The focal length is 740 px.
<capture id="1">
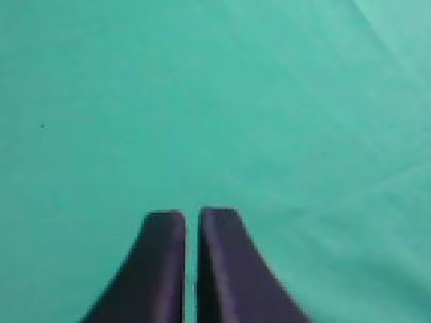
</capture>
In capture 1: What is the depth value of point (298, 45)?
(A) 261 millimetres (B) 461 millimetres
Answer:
B
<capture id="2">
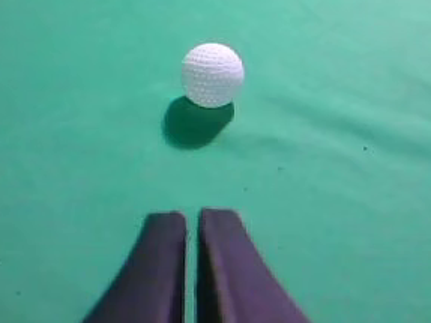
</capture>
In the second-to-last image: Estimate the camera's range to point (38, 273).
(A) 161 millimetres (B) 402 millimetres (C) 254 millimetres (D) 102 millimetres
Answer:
B
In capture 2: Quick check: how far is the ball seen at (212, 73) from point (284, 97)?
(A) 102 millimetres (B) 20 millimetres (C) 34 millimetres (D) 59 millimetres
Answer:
D
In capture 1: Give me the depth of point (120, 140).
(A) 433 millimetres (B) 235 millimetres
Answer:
A
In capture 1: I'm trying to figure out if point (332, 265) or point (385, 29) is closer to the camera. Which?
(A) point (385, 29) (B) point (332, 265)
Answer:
B
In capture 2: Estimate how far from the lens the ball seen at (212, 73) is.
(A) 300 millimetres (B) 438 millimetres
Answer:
B
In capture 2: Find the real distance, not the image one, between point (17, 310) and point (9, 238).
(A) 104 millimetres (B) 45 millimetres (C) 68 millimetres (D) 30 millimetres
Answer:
B
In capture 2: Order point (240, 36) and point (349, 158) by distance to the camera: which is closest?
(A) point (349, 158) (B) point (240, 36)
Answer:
A
